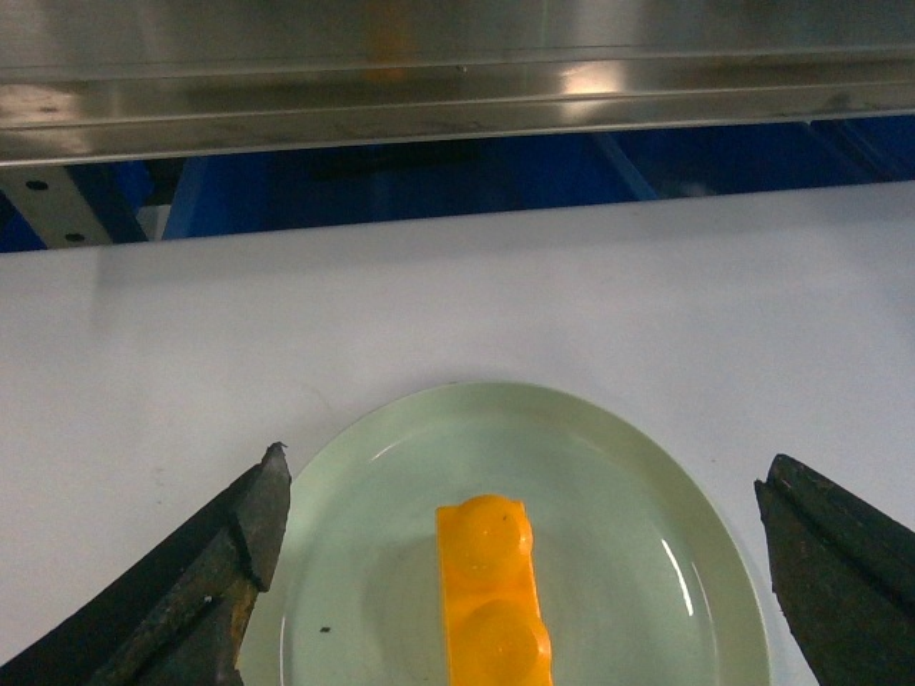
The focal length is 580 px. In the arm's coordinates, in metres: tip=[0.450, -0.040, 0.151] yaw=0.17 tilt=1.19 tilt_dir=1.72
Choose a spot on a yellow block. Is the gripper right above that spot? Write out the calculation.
Yellow block: pixel (493, 592)
Spot straight below the gripper: (498, 608)
Error right in the image ≈ -0.001 m
Error up in the image ≈ 0.004 m
Image right, in the arm's axes = (cos(yaw), sin(yaw)) = (cos(0.17), sin(0.17)) = (0.986, 0.169)
Image up, in the arm's axes = (-sin(yaw), cos(yaw)) = (-0.169, 0.986)
Move = error right × image right + error up × image up = -0.001 × (0.986, 0.169) + 0.004 × (-0.169, 0.986) = (-0.002, 0.004) m
New position = tip + move = (0.450, -0.040) + (-0.002, 0.004) = (0.448, -0.036) m
Distance to move = √((-0.002)² + 0.004²) = 0.004 m
Lined up (within 0.02 m)? 0.004 < 0.02, so yes
